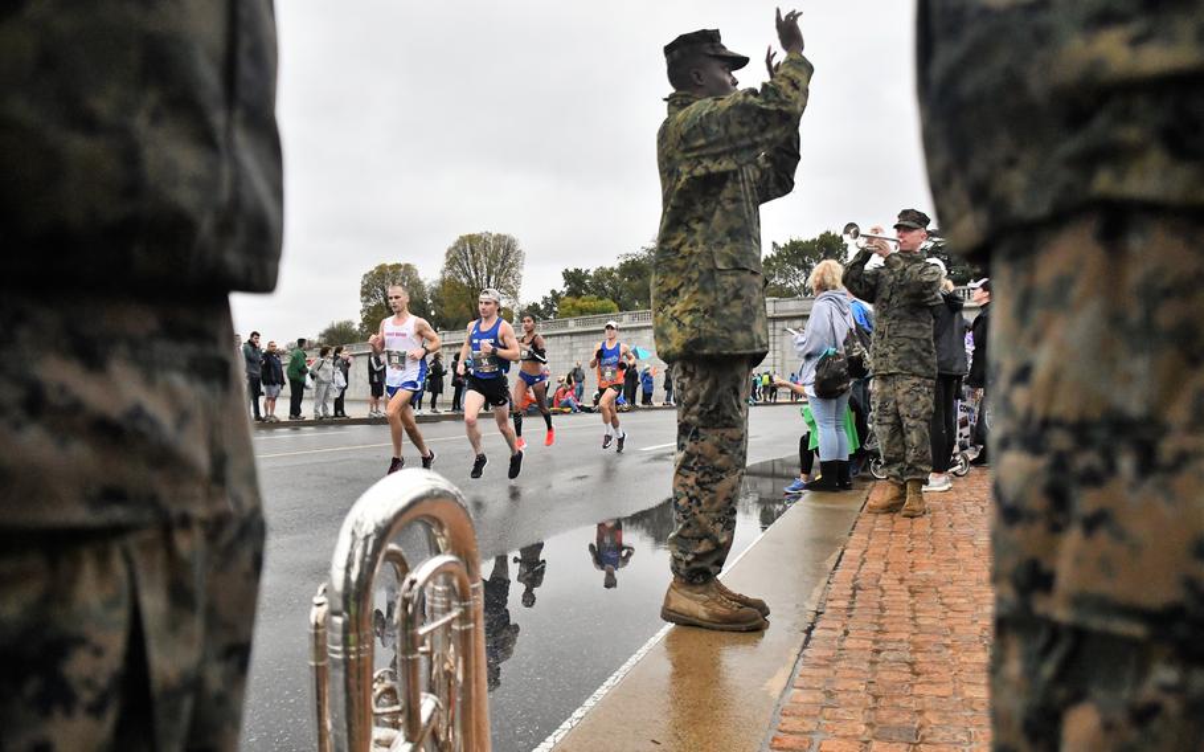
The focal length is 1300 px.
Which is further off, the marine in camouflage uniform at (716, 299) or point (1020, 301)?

marine in camouflage uniform at (716, 299)

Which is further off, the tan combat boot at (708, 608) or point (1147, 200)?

tan combat boot at (708, 608)

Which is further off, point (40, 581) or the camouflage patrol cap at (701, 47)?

camouflage patrol cap at (701, 47)

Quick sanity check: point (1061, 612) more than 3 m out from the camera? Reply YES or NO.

NO

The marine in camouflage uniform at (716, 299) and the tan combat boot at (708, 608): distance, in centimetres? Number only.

93.8

